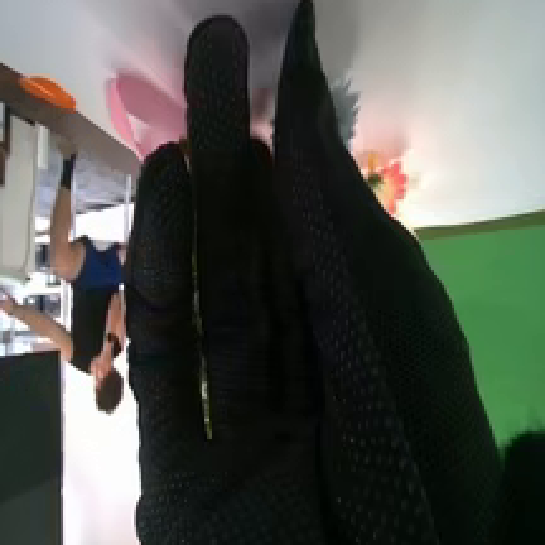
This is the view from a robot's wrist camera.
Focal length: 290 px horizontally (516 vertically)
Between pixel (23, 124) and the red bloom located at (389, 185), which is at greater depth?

Pixel (23, 124).

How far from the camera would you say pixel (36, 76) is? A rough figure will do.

121 millimetres.

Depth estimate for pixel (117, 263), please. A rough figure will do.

2181 millimetres.

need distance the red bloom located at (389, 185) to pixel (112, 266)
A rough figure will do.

2346 millimetres.

